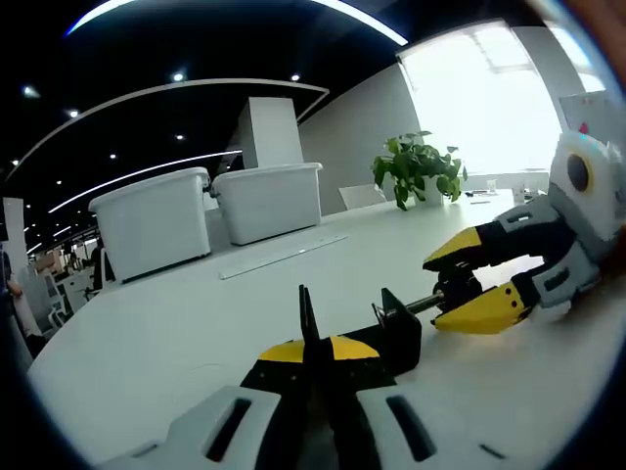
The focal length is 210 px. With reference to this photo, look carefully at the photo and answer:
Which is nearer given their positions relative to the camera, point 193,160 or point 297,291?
point 297,291

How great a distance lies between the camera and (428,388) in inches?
2.89

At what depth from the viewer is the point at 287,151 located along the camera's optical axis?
288.2 cm

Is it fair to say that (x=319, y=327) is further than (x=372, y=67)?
No

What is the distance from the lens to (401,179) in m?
0.811

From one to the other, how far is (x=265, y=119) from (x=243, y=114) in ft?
1.774

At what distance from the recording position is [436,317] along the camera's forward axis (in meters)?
0.101

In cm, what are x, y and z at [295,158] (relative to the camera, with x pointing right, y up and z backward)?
(-35.4, 122.1, -298.0)

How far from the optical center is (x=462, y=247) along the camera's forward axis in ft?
0.382

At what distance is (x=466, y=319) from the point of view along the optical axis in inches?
3.27

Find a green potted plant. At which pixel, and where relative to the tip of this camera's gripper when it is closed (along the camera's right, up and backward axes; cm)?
(416, 169), offset (37.4, 31.2, -57.5)

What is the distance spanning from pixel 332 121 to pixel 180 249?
11.691 feet

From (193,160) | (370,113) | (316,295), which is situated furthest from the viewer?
(193,160)

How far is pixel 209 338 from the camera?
6.14 inches

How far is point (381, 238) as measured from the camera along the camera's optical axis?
408mm

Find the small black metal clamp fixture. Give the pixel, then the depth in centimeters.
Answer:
(391,328), 9.3 centimeters

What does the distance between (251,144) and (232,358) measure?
309.1 centimetres

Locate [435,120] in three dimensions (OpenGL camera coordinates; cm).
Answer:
(134.3, 135.1, -182.1)

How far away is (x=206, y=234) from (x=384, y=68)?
3095 millimetres
